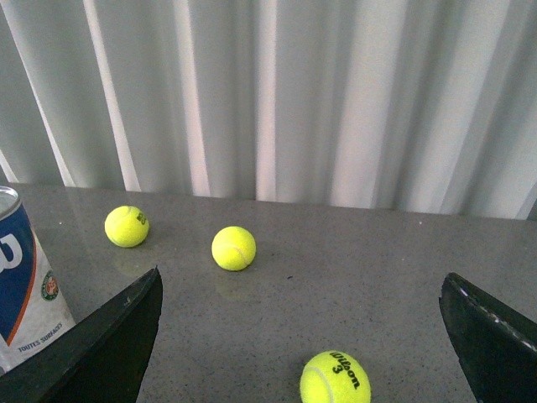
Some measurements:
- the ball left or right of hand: Right
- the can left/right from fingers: Left: 0.203 m
